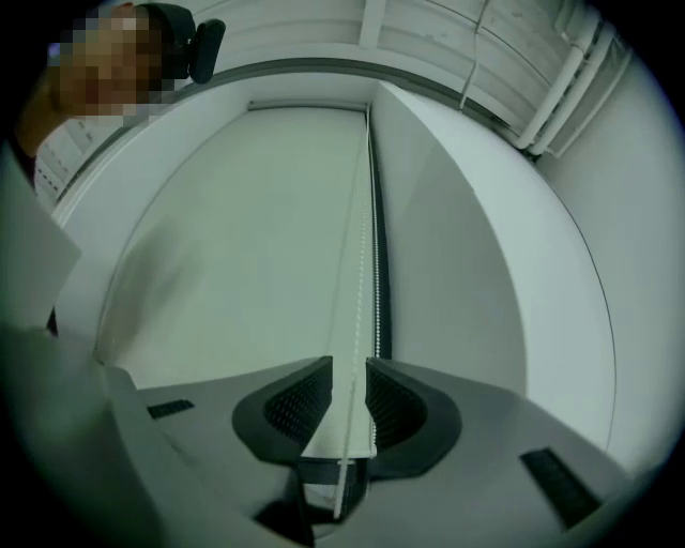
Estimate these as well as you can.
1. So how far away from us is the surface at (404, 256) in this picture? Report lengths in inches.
10.6 inches.
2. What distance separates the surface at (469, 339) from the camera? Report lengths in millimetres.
110 millimetres.
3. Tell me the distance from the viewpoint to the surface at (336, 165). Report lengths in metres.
0.457 metres.
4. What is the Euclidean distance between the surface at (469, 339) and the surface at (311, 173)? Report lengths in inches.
20.1 inches.
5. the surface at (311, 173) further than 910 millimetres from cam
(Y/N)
N.
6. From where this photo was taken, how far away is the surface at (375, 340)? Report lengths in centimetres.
28.4 centimetres.
